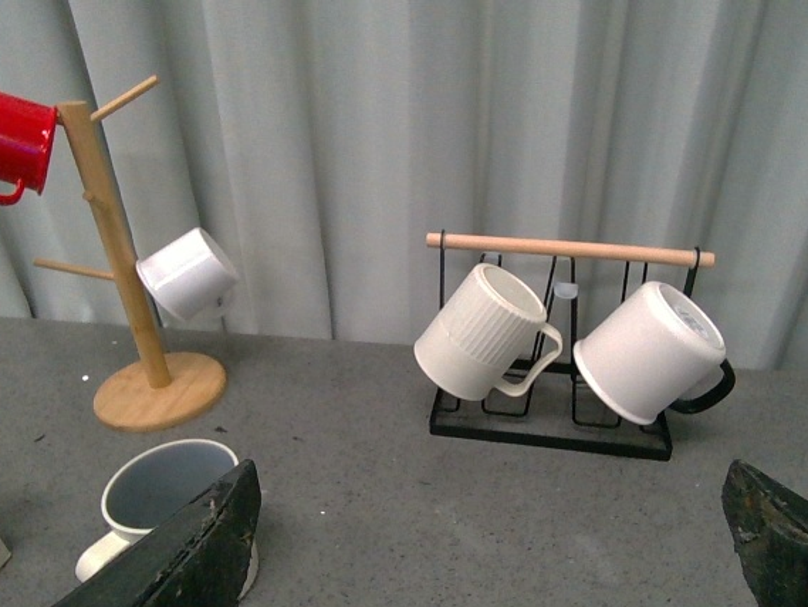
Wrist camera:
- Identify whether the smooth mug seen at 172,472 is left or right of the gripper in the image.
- left
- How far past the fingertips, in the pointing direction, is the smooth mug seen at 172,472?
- 0.220 metres
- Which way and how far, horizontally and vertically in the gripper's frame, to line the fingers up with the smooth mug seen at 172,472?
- left by 0.191 metres; down by 0.202 metres
